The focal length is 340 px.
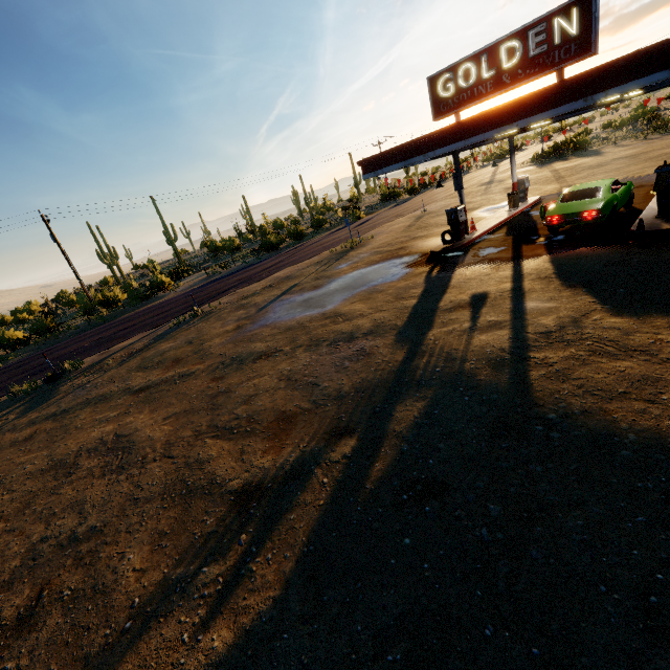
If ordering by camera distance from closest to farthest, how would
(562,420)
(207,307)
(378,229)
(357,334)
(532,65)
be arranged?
(562,420) → (357,334) → (532,65) → (207,307) → (378,229)

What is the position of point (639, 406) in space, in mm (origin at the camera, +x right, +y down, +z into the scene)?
(4316, 1018, 4754)

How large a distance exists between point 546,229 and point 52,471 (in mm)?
18388

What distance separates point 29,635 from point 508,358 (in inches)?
330

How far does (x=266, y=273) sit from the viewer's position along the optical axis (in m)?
22.8

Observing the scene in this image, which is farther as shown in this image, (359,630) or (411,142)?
(411,142)

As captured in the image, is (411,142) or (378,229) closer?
(411,142)

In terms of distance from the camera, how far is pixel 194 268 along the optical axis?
1559 inches

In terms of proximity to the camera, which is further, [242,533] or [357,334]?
[357,334]

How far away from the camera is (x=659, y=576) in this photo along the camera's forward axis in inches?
119

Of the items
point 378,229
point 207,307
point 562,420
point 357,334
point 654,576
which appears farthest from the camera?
point 378,229

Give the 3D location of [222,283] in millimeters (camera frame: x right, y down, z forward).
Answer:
(-8325, -3833, 24781)

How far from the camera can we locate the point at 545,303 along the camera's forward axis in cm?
820

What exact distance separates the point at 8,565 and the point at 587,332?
36.2 feet

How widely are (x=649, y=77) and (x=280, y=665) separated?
13.2 metres

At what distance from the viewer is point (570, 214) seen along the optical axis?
472 inches

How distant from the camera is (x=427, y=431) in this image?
5.46 meters

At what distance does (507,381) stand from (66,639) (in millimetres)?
7259

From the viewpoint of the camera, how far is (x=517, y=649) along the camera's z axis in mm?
2881

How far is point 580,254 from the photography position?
34.0 ft

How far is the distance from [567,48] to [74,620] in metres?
17.2

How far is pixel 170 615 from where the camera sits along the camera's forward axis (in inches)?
158

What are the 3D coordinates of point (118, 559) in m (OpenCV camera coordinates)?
(-3.20, 3.33, 4.96)
